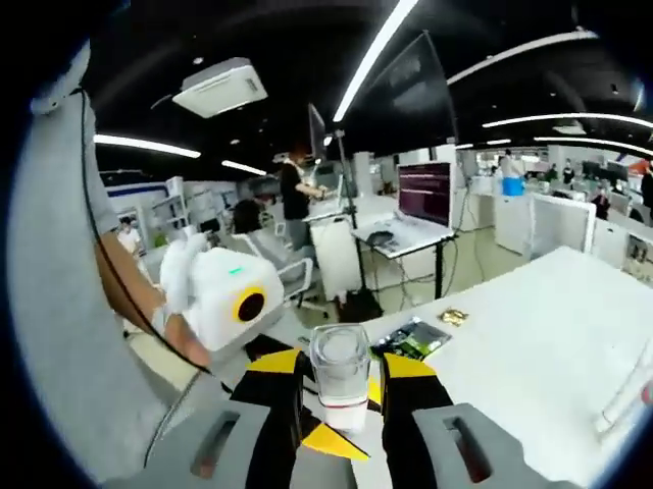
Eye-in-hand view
[request] In this picture, how far from the camera is the green packet @ (408, 341)? A rough figure will do. Tell me briefly.
[reply] Maybe 0.4 m.
[request] Identify the one closer to the camera: point (505, 240) or point (499, 140). Tell me briefly.
[reply] Point (505, 240) is closer to the camera.
[request] What's the camera depth reading for point (315, 277)? A rough figure will do. Tell me briefly.
[reply] Its depth is about 1.8 m.
[request] Point (384, 173) or point (309, 85), which one's closer? Tell me briefly.
[reply] Closer: point (309, 85)
[request] the depth at point (390, 362)? A rough figure will do. Tell me briefly.
[reply] Somewhere near 0.1 m.
